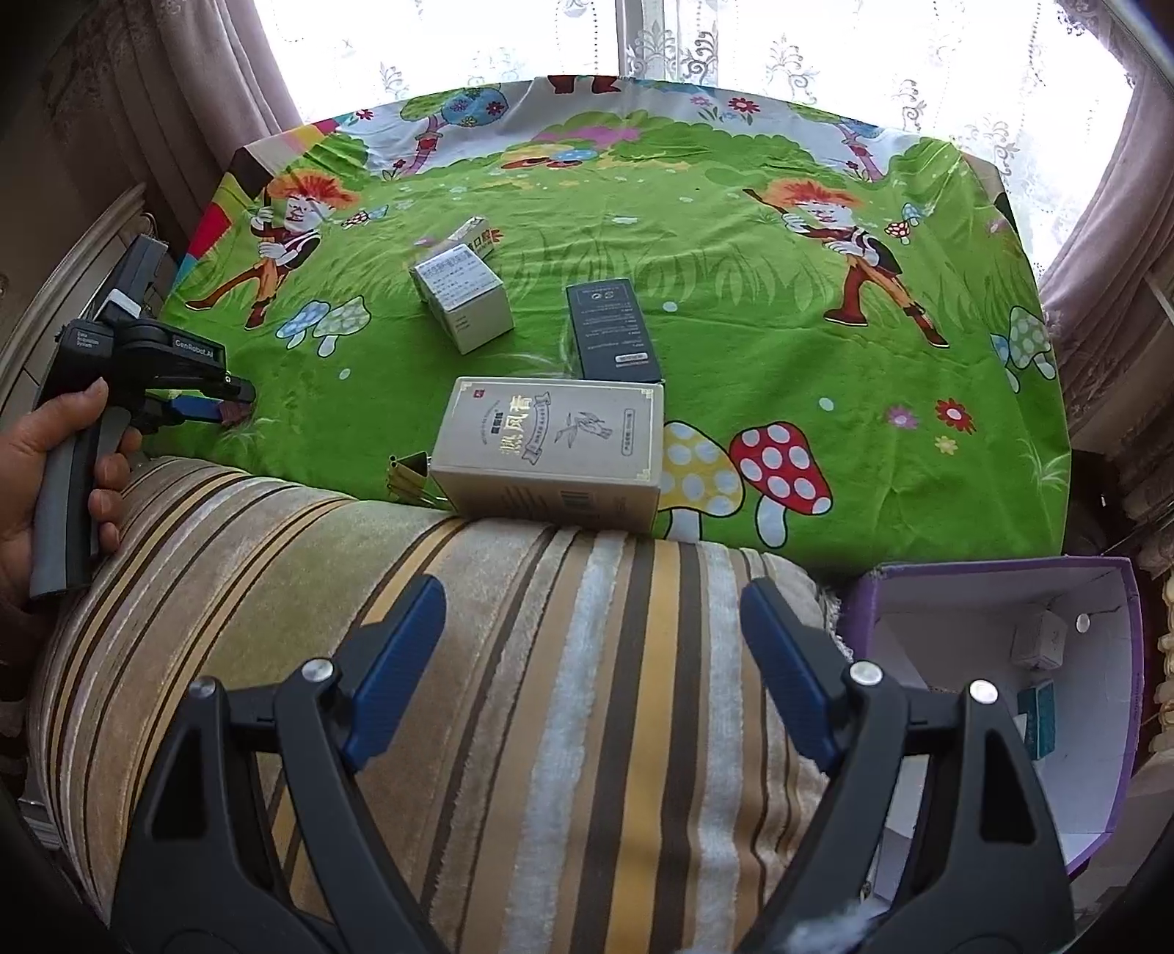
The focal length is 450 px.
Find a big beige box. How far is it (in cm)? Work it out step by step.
Position in the image: (532, 448)
Opposite edges: (436, 444), (661, 459)
Apparent size = √((661 - 436)² + (459 - 444)²) = 225 px
True size ≈ 9.5 cm
Distance from the camera = focal length · true size / apparent size = 450 · 9.5 / 225 = 19.0 cm
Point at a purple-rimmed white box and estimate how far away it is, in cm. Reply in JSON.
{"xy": [935, 624], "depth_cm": 25.9}
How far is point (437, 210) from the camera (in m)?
0.397
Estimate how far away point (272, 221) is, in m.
0.385
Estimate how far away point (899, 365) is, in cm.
26.0
